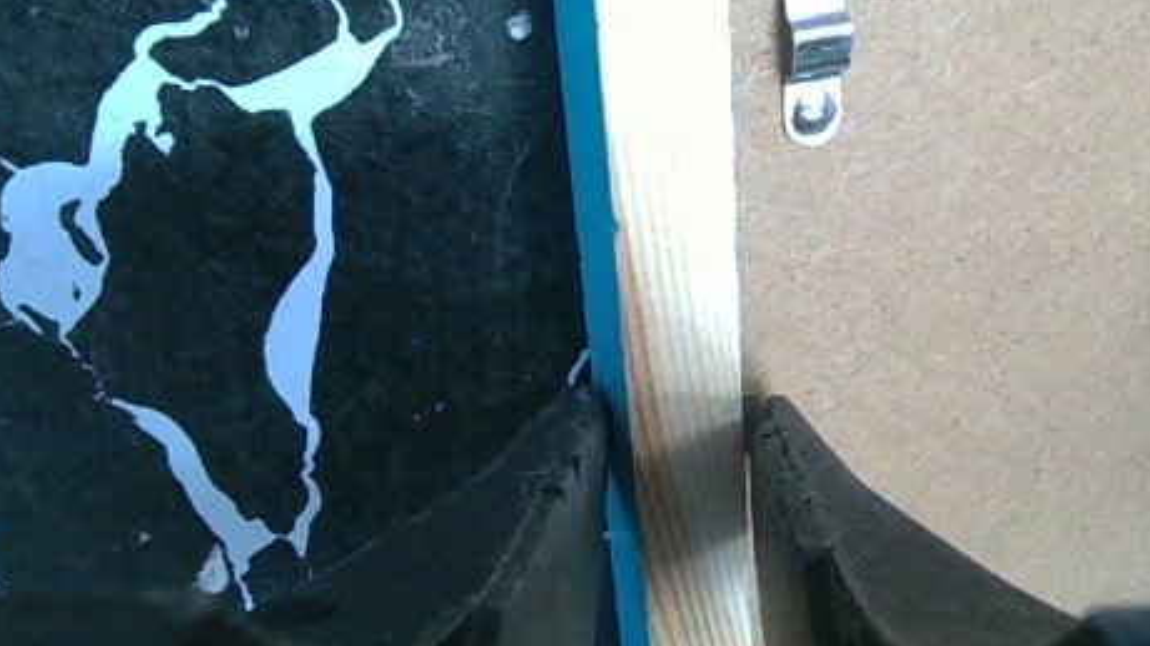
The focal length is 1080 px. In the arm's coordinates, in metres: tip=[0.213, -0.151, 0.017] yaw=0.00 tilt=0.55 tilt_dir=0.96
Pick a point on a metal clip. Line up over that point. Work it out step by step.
Metal clip: at (816, 11)
Spot straight below the gripper: (674, 410)
Offset right in the image ≈ 0.016 m
Offset up in the image ≈ 0.054 m
Image right, in the arm's axes = (cos(yaw), sin(yaw)) = (cos(0.00), sin(0.00)) = (1.000, 0.000)
Image up, in the arm's axes = (-sin(yaw), cos(yaw)) = (0.000, 1.000)
Move = offset right × image right + offset up × image up = 0.016 × (1.000, 0.000) + 0.054 × (0.000, 1.000) = (0.016, 0.054) m
New position = tip + move = (0.213, -0.151) + (0.016, 0.054) = (0.229, -0.097) m
Distance to move = √(0.016² + 0.054²) = 0.056 m
Lined up to begin with (within 0.02 m)? 0.056 ≥ 0.02, so no
